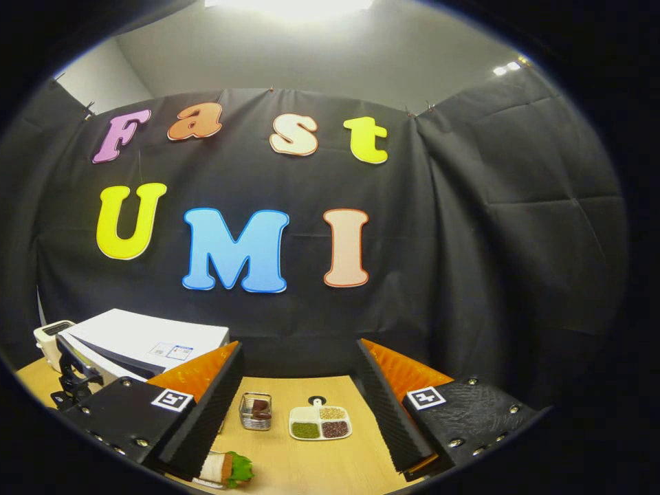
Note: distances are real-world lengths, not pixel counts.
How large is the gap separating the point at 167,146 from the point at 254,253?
0.569 metres

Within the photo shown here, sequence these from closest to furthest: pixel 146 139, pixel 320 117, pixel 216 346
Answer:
pixel 216 346, pixel 146 139, pixel 320 117

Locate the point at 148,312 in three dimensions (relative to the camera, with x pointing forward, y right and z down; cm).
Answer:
(51.8, -60.3, 25.1)

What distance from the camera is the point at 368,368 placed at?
0.368 ft

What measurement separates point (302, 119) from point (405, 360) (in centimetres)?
92.9

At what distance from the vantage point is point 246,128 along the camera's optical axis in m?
0.669

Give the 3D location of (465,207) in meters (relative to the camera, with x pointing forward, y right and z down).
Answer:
(0.682, 0.501, -0.163)

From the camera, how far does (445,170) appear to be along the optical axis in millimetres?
758

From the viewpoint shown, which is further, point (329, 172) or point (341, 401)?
point (329, 172)

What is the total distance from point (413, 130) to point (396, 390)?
1.136 meters

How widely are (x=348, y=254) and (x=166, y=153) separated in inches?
30.80

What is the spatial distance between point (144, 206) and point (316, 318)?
0.734 metres

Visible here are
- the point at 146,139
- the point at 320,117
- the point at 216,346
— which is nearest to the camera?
the point at 216,346

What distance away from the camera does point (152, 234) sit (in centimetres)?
54.2

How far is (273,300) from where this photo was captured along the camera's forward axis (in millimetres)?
672

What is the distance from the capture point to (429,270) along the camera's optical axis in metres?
0.781

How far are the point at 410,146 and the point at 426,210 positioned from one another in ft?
1.166

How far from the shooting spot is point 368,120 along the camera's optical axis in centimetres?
83.2

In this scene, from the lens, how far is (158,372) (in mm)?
246

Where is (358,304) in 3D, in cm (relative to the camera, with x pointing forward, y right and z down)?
(75.6, 10.6, 23.1)

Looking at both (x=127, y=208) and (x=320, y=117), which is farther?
(x=320, y=117)

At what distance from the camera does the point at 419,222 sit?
81.3 centimetres
